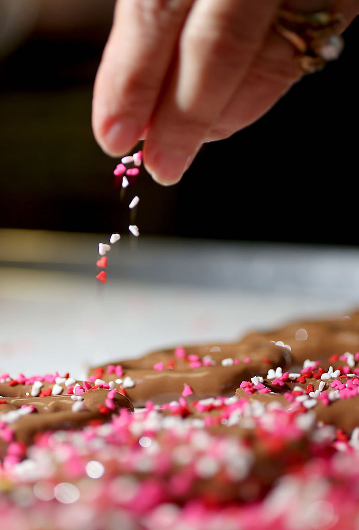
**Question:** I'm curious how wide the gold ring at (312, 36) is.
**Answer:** Approximately 18mm.

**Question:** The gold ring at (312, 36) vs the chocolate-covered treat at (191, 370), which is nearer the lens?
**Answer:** The gold ring.

